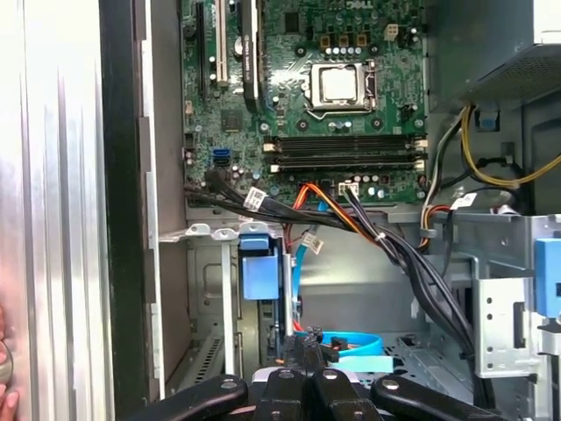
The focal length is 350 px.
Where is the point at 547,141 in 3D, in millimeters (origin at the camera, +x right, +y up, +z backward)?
(258, 70, -331)

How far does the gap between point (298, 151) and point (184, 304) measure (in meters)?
0.188

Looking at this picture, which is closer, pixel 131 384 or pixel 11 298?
pixel 131 384

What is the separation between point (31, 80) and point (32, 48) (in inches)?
1.31

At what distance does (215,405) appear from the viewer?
0.320 ft

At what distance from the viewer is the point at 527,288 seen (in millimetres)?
209

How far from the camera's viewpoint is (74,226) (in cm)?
36.8

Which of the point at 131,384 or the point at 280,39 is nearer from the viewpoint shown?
the point at 131,384

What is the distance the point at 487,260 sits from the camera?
0.254 metres

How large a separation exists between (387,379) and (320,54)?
0.322 meters

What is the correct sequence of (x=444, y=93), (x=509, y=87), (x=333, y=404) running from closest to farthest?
(x=333, y=404), (x=509, y=87), (x=444, y=93)

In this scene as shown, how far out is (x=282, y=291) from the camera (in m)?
0.223

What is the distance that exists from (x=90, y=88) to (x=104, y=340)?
0.271m

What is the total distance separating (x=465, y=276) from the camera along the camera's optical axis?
0.357 meters

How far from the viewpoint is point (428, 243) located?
328mm

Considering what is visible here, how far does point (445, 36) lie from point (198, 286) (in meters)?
0.346

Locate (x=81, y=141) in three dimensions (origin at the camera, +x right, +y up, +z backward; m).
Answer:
(-0.213, 0.077, -0.366)

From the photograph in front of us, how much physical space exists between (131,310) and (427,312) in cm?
20.2

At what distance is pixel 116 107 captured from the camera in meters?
0.193

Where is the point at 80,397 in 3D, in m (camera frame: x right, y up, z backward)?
(-0.218, -0.200, -0.373)

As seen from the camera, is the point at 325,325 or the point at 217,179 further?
the point at 325,325

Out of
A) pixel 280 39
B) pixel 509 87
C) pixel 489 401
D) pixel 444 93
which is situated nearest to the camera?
pixel 489 401

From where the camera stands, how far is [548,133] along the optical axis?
33.0 cm
